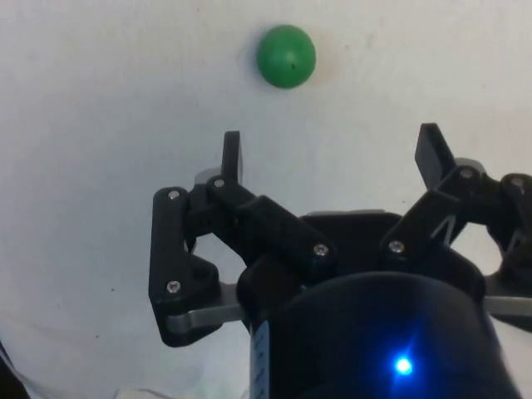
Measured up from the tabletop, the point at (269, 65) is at 0.036m.
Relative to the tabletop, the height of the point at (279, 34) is 0.027m.
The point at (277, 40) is 0.032m above the tabletop.
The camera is 0.377m above the tabletop.
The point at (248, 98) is 0.000m above the tabletop.
